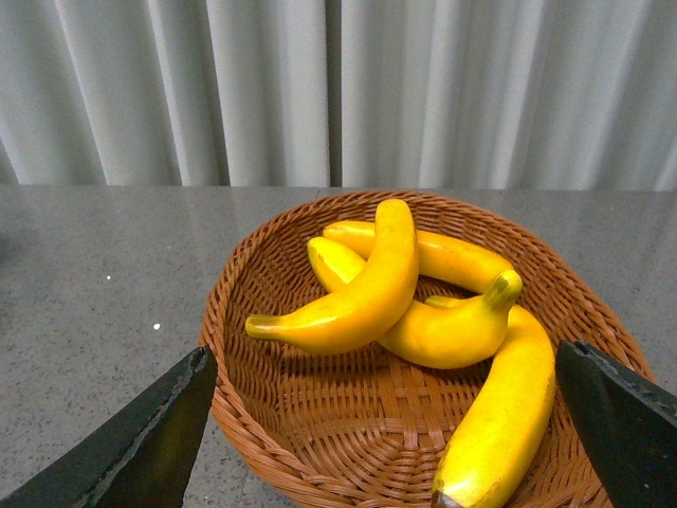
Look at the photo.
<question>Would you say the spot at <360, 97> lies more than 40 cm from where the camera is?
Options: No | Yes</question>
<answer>Yes</answer>
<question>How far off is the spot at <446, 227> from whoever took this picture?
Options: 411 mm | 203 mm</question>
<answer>411 mm</answer>
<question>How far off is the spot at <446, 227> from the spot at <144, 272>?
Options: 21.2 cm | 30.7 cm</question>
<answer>30.7 cm</answer>
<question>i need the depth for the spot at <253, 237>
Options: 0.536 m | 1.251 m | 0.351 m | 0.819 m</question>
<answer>0.351 m</answer>
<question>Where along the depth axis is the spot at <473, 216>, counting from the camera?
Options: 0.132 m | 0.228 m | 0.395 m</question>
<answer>0.395 m</answer>
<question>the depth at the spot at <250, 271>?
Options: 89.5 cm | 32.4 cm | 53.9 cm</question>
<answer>32.4 cm</answer>
